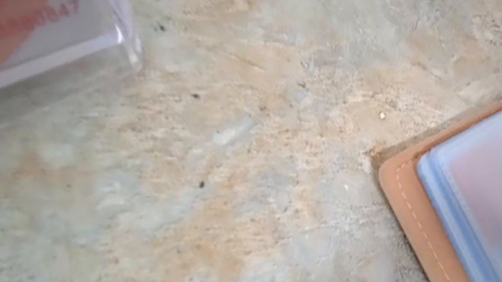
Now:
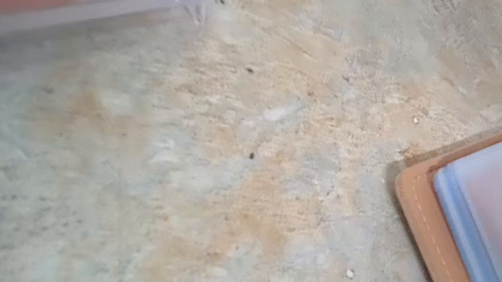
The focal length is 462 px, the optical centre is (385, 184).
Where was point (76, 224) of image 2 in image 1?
[28, 280]
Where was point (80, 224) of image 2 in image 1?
[32, 280]
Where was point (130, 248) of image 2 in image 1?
out of view
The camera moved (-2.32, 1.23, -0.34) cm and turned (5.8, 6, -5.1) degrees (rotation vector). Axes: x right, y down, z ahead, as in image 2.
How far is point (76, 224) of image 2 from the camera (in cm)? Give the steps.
In image 1: (28, 280)
Lens distortion: small, but non-square pixels can throw off triangulation
Estimated depth ≈ 8.1 cm
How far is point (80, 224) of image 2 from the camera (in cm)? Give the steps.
In image 1: (32, 280)
Lens distortion: small, but non-square pixels can throw off triangulation
Estimated depth ≈ 8.2 cm
